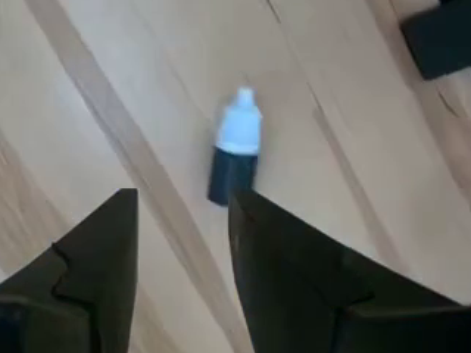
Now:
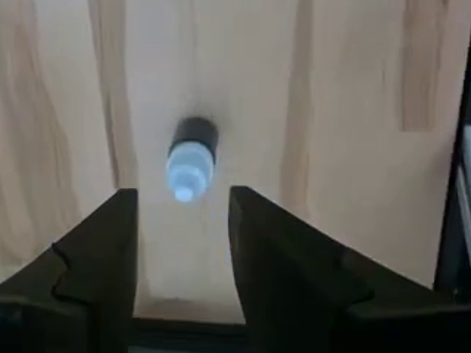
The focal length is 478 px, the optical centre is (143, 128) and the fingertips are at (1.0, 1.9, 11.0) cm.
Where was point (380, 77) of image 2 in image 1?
[462, 233]
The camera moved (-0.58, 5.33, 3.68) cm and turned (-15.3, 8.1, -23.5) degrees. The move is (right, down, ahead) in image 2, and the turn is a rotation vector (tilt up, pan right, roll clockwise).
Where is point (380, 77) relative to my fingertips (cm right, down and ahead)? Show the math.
In image 1: (462, 233)
Lens distortion: small
Without the rotation = (462, 233) rotated by (15.3, -8.1, 23.5) degrees = (326, 195)
Parallax in y = 195 − 77 = 118 px
Pixels from centre = 195 − 128 = 67 px
Depth = (focal length × move down − pixels from centre × move ahead) / parallax = (478 × 5.33 − 67 × 3.68) / 118 = (2547.74 − 246.56) / 118 = 2301.18 / 118 = 19.5 cm
Right of the camera = (x − centre x) × depth / focal length = (380 − 143) × 19.5 / 478 = 9.7 cm
Down from the camera = (y − centre y) × depth / focal length = (77 − 128) × 19.5 / 478 = -2.1 cm
Offset = (right, down, depth) − fingertips = (9.7, -2.1, 19.5) − (1.0, 1.9, 11.0) = (8.7, -4.0, 8.5) cm
Between the fingers? no
